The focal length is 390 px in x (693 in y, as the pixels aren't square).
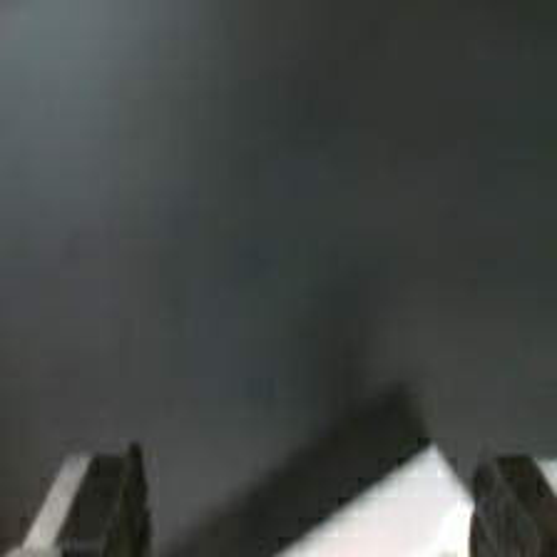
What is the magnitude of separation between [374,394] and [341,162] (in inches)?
2.29

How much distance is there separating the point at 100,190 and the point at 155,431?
0.059 meters

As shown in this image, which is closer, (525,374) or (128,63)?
(128,63)

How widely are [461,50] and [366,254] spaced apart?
0.062 m

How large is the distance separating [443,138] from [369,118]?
0.033m

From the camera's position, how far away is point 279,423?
168 mm

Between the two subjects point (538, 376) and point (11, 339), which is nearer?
point (11, 339)

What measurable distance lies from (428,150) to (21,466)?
18.3 centimetres

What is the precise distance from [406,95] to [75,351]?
0.485ft

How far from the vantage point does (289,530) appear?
170 millimetres

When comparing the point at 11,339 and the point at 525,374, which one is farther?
the point at 525,374

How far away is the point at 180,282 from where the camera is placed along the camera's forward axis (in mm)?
161

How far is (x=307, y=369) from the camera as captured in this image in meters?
0.168

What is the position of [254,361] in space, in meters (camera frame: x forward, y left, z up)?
(0.165, 0.012, -0.021)

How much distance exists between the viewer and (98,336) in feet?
0.521

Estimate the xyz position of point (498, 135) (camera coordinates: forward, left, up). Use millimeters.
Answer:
(169, -93, 33)

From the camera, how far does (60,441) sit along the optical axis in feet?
0.522

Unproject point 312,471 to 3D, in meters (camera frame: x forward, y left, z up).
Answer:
(0.170, -0.013, -0.048)

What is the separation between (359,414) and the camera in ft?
0.560

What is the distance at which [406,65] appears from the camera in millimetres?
165

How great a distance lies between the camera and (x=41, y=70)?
0.501 feet
